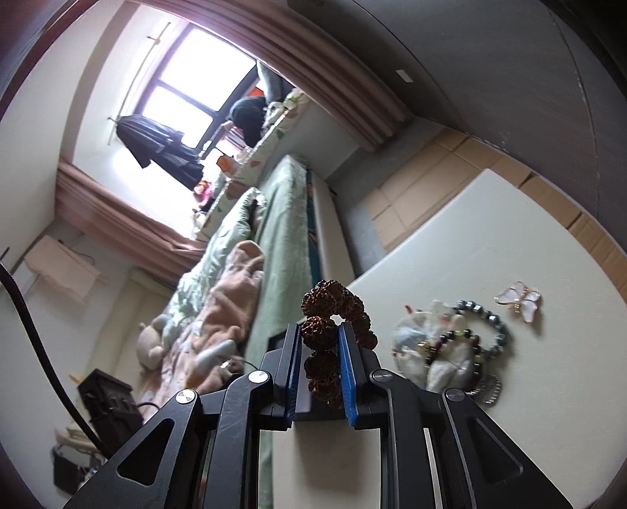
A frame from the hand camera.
delta depth the spot at pixel (373, 90) vs the spot at pixel (223, 232)? A rough figure will do. Don't use digits. One hundred seventy-seven millimetres
The spot at pixel (497, 249) and the spot at pixel (248, 107): which one is nearer to the camera? The spot at pixel (497, 249)
How far from the camera would you say the spot at pixel (224, 189) is? A rough figure will do. Don't use digits. One thousand seven hundred seventy-three millimetres
Estimate how far the spot at pixel (224, 189) lies from the spot at pixel (248, 107) in the physical scene. A rough figure will do. Don't use digits. Seven hundred thirty-three millimetres
The spot at pixel (328, 265) is how far from the camera? A rough figure will do. Don't use digits. Eight hundred one millimetres
